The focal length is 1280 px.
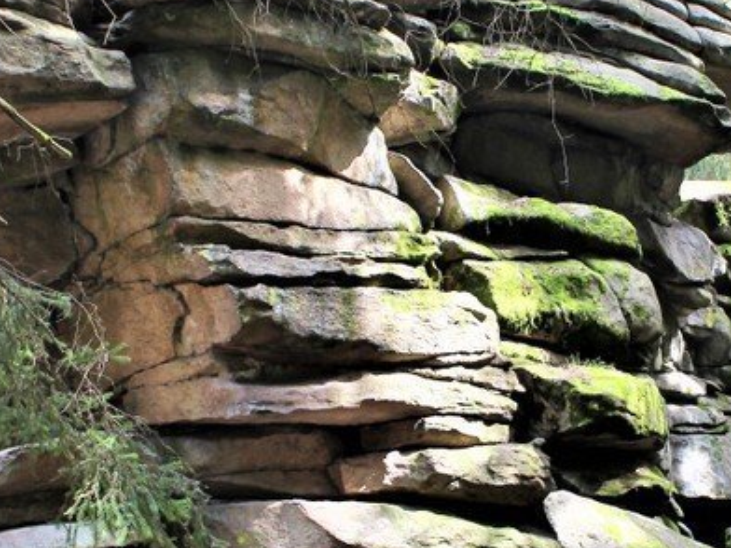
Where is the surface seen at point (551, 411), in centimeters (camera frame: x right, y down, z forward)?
(163, 120, 1112)

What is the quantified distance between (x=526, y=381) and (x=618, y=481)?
52.0 inches

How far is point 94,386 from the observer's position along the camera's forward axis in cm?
833

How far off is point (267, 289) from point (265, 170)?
3.62ft

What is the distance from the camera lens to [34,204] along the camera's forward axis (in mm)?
10735

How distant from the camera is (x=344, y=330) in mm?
10061

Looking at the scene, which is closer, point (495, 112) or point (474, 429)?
point (474, 429)

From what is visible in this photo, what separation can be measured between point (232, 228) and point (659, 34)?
5.49 metres

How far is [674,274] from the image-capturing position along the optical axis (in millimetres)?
13799

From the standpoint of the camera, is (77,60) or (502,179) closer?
(77,60)

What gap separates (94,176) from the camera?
10.6 metres

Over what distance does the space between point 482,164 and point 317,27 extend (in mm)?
3065

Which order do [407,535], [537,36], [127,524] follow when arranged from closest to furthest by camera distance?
[127,524] < [407,535] < [537,36]

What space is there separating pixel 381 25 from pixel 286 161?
1384 millimetres

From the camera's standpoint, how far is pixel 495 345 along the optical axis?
1098 cm

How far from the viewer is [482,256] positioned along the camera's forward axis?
38.4ft

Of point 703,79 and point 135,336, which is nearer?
point 135,336

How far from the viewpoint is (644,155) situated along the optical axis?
1363 cm

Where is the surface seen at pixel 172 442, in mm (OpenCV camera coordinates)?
(-1484, 1320, 10230)

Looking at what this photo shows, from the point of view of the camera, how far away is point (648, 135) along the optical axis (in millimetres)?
13214

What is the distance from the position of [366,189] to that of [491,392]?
2032mm

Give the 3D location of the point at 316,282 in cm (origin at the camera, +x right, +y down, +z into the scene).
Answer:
(-38, 7, 1029)

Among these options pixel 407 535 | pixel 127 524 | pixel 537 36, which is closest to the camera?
pixel 127 524
